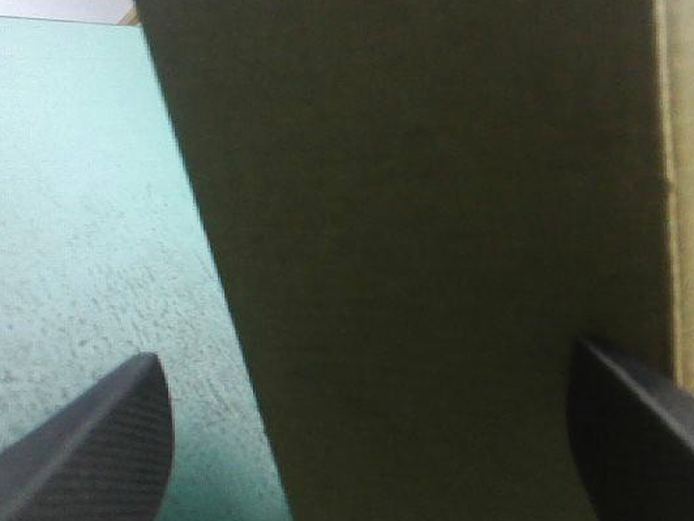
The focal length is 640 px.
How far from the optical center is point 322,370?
0.153m

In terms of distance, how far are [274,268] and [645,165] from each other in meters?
0.079

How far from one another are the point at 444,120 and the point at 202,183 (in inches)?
2.32

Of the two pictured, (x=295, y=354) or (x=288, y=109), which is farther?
(x=295, y=354)

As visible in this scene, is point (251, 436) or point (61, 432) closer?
point (61, 432)

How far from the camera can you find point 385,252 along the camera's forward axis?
130 mm

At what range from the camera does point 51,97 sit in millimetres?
541

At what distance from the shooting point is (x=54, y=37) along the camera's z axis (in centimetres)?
59.7

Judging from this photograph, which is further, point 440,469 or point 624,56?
point 440,469

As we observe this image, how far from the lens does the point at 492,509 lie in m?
0.149

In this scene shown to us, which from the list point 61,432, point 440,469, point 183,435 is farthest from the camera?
point 183,435

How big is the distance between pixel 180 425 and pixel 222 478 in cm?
4.2

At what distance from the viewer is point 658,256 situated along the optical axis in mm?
107

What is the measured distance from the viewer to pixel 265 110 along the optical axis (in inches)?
5.04

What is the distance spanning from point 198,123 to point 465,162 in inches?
2.31

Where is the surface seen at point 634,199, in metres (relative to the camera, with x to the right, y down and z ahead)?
(0.047, -0.010, 0.104)

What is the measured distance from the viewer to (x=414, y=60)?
0.362 ft

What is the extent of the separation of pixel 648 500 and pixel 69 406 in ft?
0.277

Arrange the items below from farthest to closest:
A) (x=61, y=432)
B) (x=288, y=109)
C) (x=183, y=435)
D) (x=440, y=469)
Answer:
1. (x=183, y=435)
2. (x=440, y=469)
3. (x=288, y=109)
4. (x=61, y=432)

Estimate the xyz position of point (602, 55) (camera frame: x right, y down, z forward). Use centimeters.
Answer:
(3.9, -3.2, 9.7)

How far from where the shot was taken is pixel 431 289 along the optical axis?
129 millimetres

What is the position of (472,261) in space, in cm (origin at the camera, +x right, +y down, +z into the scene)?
(2.4, 0.0, 12.2)

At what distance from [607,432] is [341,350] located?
6.1 centimetres
